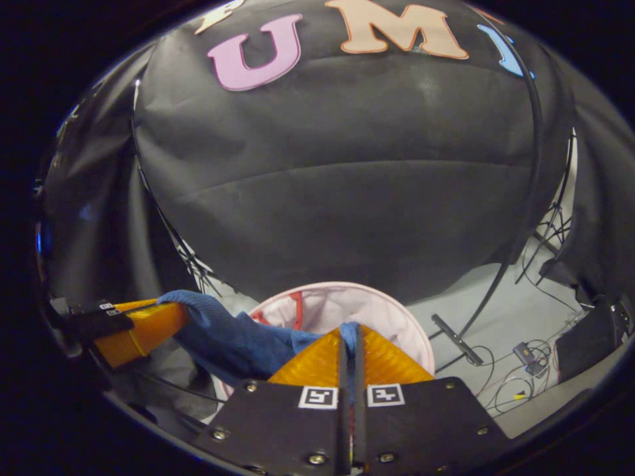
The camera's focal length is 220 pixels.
Input: Find the distance between the round pale-pink fabric laundry hamper located at (386, 310) and the camera. Answer in cm. Just the number.
Output: 38.8
Input: Let me know whether pixel (170, 266) is farther from the camera than 30 centimeters.
Output: Yes
Input: Depth to pixel (372, 151), please. Answer in cm. Just the number.
Output: 45.8
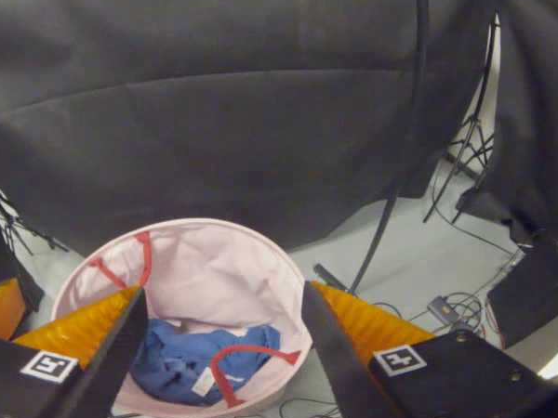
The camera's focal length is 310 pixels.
Input: Find the distance between pixel (60, 73) and the camera. Answer in cm. Just the number.
Output: 42.6
Input: Let me know whether pixel (419, 319) is farther from the camera than 200 centimeters.
Output: No
Input: Depth to pixel (79, 231), please. Answer in cm. Just the number.
Output: 73.8
